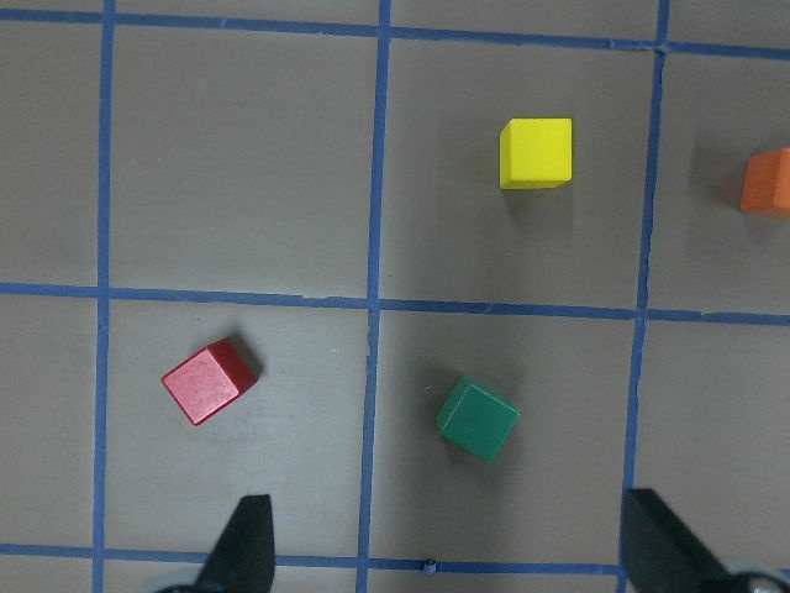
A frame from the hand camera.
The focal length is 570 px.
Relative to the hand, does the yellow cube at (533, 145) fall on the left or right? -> Going by the photo, right.
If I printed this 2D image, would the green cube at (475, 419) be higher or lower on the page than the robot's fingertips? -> The green cube at (475, 419) is higher in the 2D image.
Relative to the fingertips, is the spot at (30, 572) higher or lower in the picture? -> In the picture, the spot at (30, 572) appears lower than the fingertips.
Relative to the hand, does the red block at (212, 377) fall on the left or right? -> Going by the photo, left.
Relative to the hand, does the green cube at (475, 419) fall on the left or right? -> Going by the photo, right.
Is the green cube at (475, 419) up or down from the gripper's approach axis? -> You'd move down.
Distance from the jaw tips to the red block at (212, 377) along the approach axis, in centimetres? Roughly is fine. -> That'd be 30 centimetres.
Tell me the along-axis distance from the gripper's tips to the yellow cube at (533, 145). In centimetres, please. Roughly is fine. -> 32 centimetres from the fingertips.
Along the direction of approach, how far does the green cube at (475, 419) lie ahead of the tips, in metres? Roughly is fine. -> It's 0.30 metres.
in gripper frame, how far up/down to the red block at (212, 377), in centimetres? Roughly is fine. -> You'd move 4 centimetres down.
